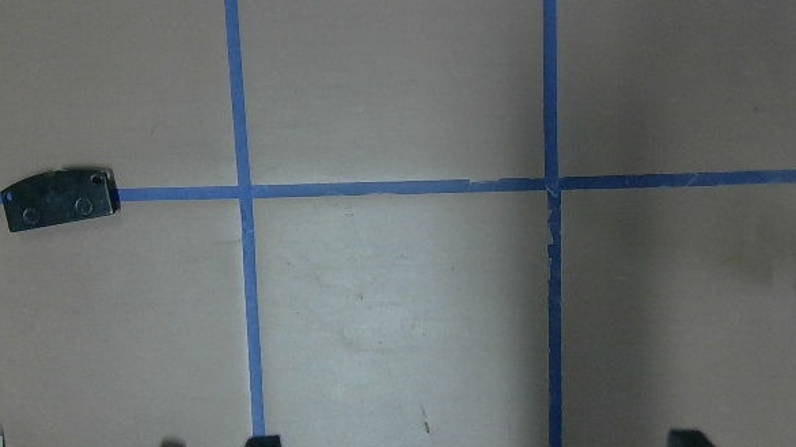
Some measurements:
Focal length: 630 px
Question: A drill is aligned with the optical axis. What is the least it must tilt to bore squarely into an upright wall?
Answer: 81 deg

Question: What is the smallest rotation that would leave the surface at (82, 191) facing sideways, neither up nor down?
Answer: 87 deg

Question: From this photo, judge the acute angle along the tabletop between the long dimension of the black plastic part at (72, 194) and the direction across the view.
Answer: 10 deg

